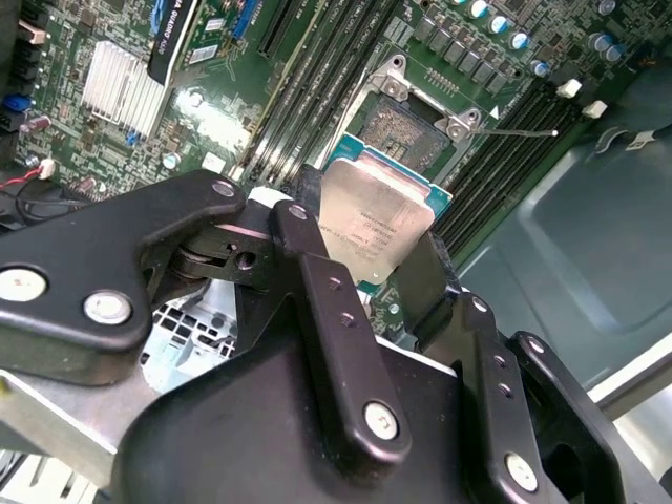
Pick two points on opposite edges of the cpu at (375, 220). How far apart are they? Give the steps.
Real size: about 4.1 cm
Edge pixels: (320, 185), (414, 245)
Apparent size = sqrt((414 - 320)^2 + (245 - 185)^2) = 112 px
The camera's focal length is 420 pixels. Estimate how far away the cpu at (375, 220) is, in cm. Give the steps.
Depth = focal length * real size / apparent size = 420 * 4.1 / 112 = 15.4 cm
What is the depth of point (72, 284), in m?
0.060
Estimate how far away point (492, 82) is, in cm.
23.6
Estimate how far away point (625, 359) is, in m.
0.153
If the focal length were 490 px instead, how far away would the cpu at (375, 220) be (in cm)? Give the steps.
Depth = focal length * real size / apparent size = 490 * 4.1 / 112 = 17.9 cm
